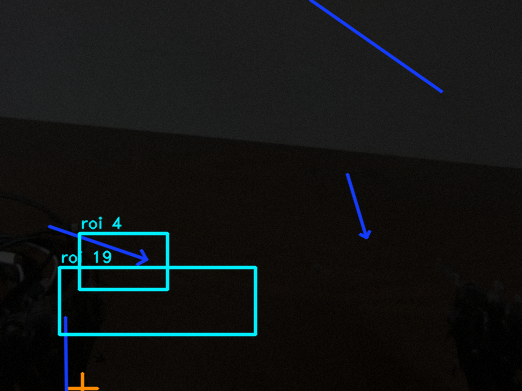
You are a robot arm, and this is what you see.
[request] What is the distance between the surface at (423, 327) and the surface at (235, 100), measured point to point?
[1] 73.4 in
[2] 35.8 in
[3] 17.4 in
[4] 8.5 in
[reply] [3]
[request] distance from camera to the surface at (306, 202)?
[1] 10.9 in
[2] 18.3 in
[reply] [2]
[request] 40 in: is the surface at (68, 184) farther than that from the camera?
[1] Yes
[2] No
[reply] [2]
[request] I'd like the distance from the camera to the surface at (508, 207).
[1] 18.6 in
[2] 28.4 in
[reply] [1]
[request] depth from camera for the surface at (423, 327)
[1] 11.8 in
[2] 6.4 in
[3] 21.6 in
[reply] [1]
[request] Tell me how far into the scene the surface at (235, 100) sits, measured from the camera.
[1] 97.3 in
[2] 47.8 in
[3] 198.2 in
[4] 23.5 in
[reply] [4]
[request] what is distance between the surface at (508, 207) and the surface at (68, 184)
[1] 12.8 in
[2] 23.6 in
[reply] [2]
